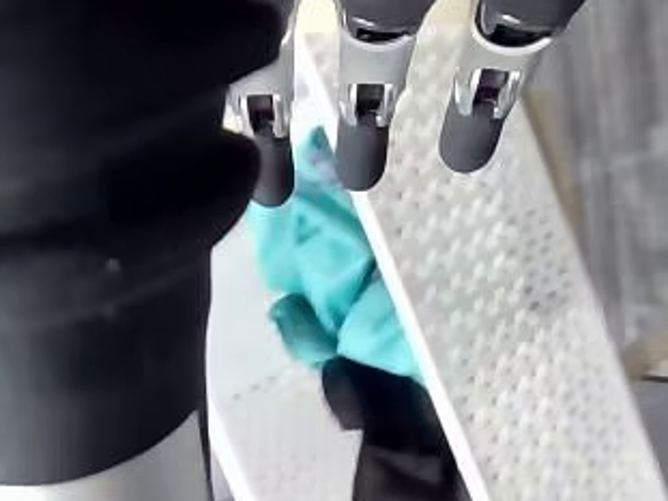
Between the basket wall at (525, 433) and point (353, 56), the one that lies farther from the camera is the basket wall at (525, 433).
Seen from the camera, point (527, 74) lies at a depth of fifteen centimetres.
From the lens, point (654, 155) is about seventy-one centimetres away.
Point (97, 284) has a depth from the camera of five centimetres.
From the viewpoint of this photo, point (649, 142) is seventy-one centimetres away.
